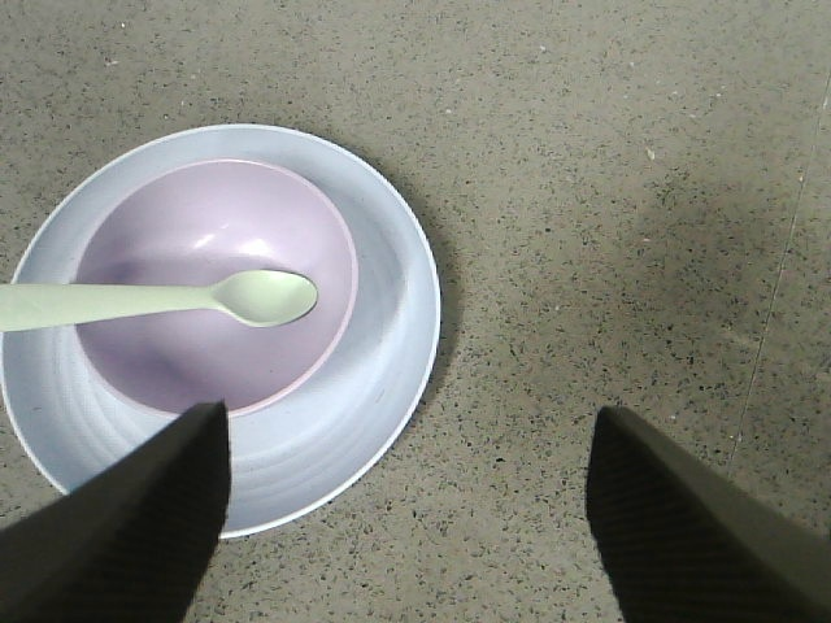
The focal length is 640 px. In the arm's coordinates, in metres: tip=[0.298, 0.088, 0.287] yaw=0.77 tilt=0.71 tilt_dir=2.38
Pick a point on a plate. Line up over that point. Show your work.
Plate: at (304, 447)
Going straight down, the gripper lands at: (416, 491)
Gap right in the image ≈ -0.056 m
Gap up in the image ≈ 0.020 m
Image right, in the arm's axes = (cos(yaw), sin(yaw)) = (cos(0.77), sin(0.77)) = (0.718, 0.696)
Image up, in the arm's axes = (-sin(yaw), cos(yaw)) = (-0.696, 0.718)
Move = gap right * image right + gap up * image up = -0.056 * (0.718, 0.696) + 0.020 * (-0.696, 0.718) = (-0.054, -0.025) m
New position = tip + move = (0.298, 0.088) + (-0.054, -0.025) = (0.244, 0.063) m
Length of the move = sqrt((-0.054)^2 + (-0.025)^2) = 0.060 m
Lined up before the move (within 0.02 m)? 0.060 >= 0.02, so no
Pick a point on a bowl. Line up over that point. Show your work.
Bowl: at (214, 219)
Going straight down, the gripper lands at: (416, 491)
Gap right in the image ≈ -0.112 m
Gap up in the image ≈ 0.138 m
Image right, in the arm's axes = (cos(yaw), sin(yaw)) = (cos(0.77), sin(0.77)) = (0.718, 0.696)
Image up, in the arm's axes = (-sin(yaw), cos(yaw)) = (-0.696, 0.718)
Move = gap right * image right + gap up * image up = -0.112 * (0.718, 0.696) + 0.138 * (-0.696, 0.718) = (-0.176, 0.021) m
New position = tip + move = (0.298, 0.088) + (-0.176, 0.021) = (0.122, 0.109) m
Length of the move = sqrt((-0.176)^2 + 0.021^2) = 0.177 m
Lined up before the move (within 0.02 m)? 0.177 >= 0.02, so no
